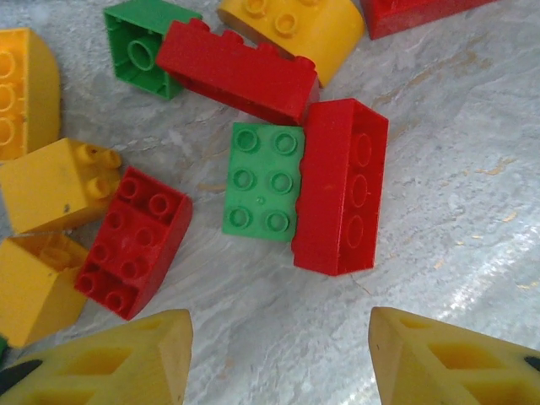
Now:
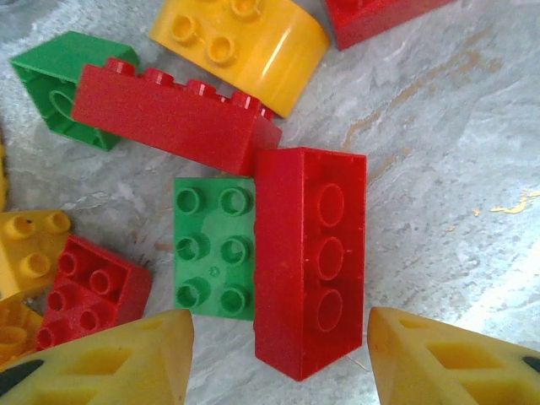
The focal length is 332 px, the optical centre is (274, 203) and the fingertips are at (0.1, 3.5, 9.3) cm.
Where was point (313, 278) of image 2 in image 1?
[347, 202]
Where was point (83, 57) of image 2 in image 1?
[163, 16]
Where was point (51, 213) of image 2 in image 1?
[107, 150]
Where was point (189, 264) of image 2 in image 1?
[240, 193]
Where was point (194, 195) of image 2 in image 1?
[253, 135]
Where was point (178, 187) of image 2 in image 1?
[239, 129]
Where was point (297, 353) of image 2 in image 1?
[334, 256]
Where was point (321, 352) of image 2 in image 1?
[347, 261]
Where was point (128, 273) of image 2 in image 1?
[182, 201]
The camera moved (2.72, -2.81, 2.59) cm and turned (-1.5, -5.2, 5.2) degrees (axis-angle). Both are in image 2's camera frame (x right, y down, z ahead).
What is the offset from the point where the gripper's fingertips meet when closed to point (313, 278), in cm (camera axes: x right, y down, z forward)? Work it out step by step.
Match in image 1: (347, 202)
Lens distortion: small
With the camera's turn undone = (347, 202) rotated by (1.5, 5.2, -5.2) degrees = (379, 185)
Disparity in y = 185 − 278 = -93 px
Pixels from centre = 185 − 203 = -18 px
Depth = (focal length × move down − pixels from centre × move ahead) / disparity = (332 × (-2.81) − (-18) × 2.59) / (-93) = (-932.92 − (-46.62)) / (-93) = -886.3 / (-93) = 9.5 cm
Right of the camera = (x − centre x) × depth / focal length = (313 − 274) × 9.5 / 332 = 1.1 cm
Down from the camera = (y − centre y) × depth / focal length = (278 − 203) × 9.5 / 332 = 2.1 cm
Offset = (right, down, depth) − fingertips = (1.1, 2.1, 9.5) − (0.1, 3.5, 9.3) = (1.0, -1.4, 0.2) cm
Between the fingers? maybe
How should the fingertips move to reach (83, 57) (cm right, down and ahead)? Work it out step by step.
Match in image 1: (163, 16)
Lens distortion: small
With the camera's turn undone = (163, 16) rotated by (1.5, 5.2, -5.2) degrees = (178, 19)
Disparity in x = 178 − 83 = 95 px
Pixels from centre = 178 − 274 = -96 px
Depth = (focal length × move right − pixels from centre × move ahead) / disparity = (332 × 2.72 − (-96) × 2.59) / 95 = (903.04 − (-248.64)) / 95 = 1151.68 / 95 = 12.1 cm
Right of the camera ≈ -7.1 cm
Down from the camera ≈ -5.4 cm
Offset = (right, down, depth) − fingertips = (-7.1, -5.4, 12.1) − (0.1, 3.5, 9.3) = (-7.2, -8.9, 2.8) cm
Between the fingers? no
